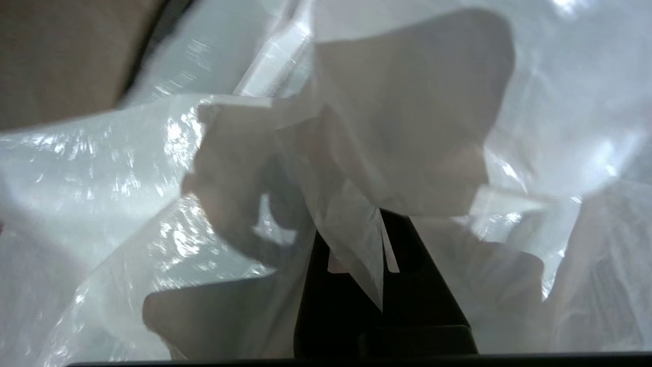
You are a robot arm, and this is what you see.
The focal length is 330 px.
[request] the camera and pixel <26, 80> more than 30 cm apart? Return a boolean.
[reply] true
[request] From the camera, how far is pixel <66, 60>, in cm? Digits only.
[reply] 39.5
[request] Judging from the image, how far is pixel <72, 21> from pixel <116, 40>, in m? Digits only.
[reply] 0.059
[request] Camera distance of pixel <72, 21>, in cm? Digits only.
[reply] 39.2
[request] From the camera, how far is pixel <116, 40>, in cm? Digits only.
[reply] 38.9
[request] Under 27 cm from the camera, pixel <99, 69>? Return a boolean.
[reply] false
